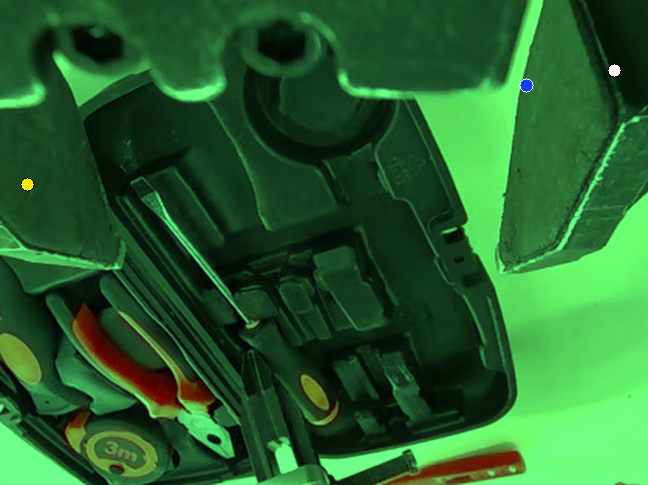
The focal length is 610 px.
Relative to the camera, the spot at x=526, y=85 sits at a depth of 8.4 cm.
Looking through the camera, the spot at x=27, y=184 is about 7.7 cm away.
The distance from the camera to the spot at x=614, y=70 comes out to 6.0 cm.
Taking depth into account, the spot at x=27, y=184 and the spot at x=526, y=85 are 6.6 cm apart.
